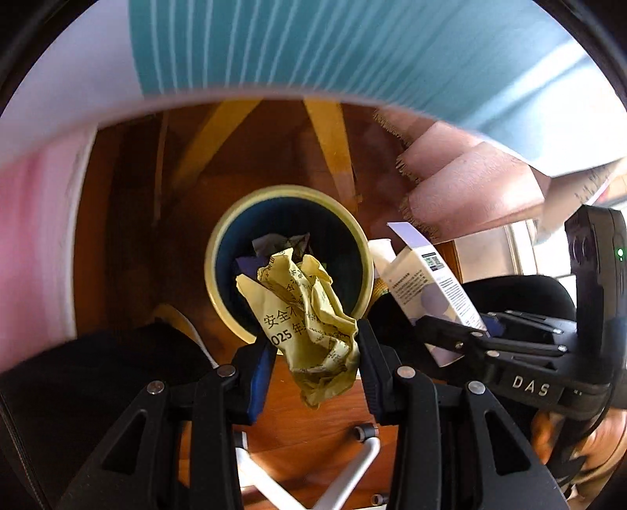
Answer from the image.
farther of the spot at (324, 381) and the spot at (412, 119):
spot at (412, 119)
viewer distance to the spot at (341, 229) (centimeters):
38.4
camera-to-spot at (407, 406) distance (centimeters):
6.2
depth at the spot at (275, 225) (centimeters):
45.1
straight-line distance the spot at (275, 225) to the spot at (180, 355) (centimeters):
28.9
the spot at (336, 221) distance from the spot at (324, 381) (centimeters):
30.9
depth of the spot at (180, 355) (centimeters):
32.3
